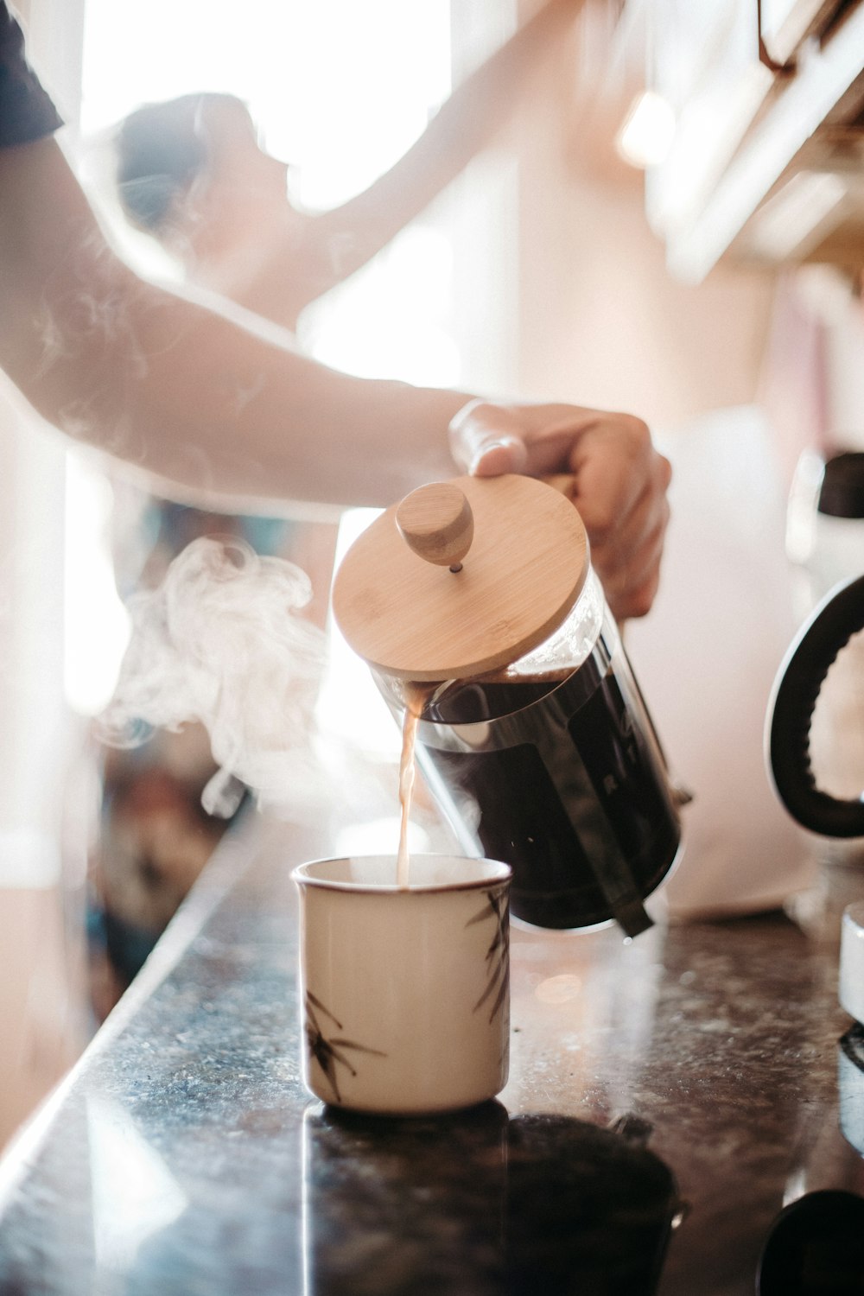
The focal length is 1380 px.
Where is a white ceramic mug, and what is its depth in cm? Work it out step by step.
Location: (406, 982)
Edges: (393, 858), (409, 1112)
Size in the image = sqrt((409 - 393)^2 + (1112 - 858)^2) = 255 px
Actual size ≈ 9.2 cm
Depth = focal length * actual size / size in the image = 1380 * 9.2 / 255 = 49.8 cm
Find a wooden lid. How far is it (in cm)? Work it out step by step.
Location: (462, 577)
Edges: (341, 629), (581, 525)
Size in the image = sqrt((581 - 341)^2 + (629 - 525)^2) = 262 px
Actual size ≈ 10.0 cm
Depth = focal length * actual size / size in the image = 1380 * 10.0 / 262 = 52.7 cm
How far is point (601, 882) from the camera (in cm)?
59.3
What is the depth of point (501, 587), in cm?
52.5
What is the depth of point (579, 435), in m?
0.685
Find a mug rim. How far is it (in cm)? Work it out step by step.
Location: (396, 888)
Edges: (292, 878), (511, 875)
Size in the image = sqrt((511 - 292)^2 + (878 - 875)^2) = 219 px
Actual size ≈ 8.1 cm
Depth = focal length * actual size / size in the image = 1380 * 8.1 / 219 = 51.0 cm
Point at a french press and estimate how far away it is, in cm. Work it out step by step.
Location: (516, 694)
Edges: (422, 487), (632, 935)
Size in the image = sqrt((632 - 422)^2 + (935 - 487)^2) = 495 px
Actual size ≈ 19.8 cm
Depth = focal length * actual size / size in the image = 1380 * 19.8 / 495 = 55.2 cm
